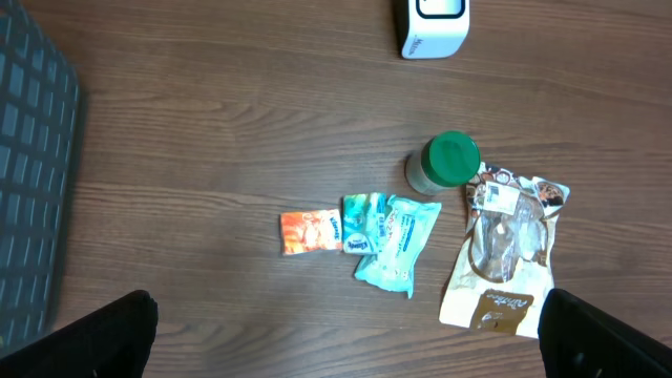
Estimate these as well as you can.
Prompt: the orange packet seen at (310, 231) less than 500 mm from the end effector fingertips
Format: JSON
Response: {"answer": true}

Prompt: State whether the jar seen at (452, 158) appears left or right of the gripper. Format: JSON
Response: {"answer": "right"}

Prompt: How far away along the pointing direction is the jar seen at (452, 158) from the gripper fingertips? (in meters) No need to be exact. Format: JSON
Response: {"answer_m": 0.31}

